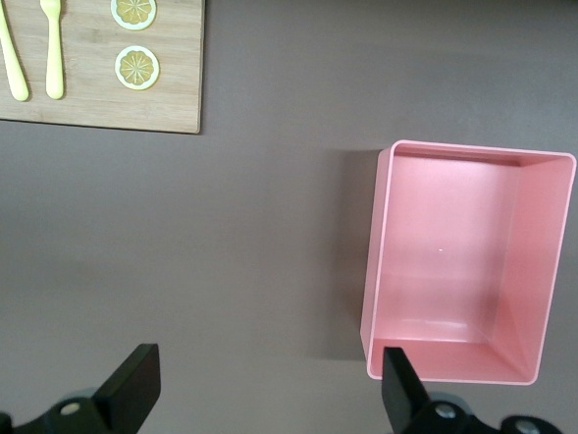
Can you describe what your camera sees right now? I'm looking down at a plain grey surface with an empty pink container on the right. In the top left corner there is a light wooden board holding two pale yellow utensils and two lemon-like slices. Two black gripper fingers show at the bottom edge of the view.
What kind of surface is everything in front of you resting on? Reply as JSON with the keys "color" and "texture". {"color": "grey", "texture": "smooth"}
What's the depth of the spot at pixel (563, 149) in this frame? I'd estimate 22.3 in.
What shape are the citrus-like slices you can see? They are round, flat discs.
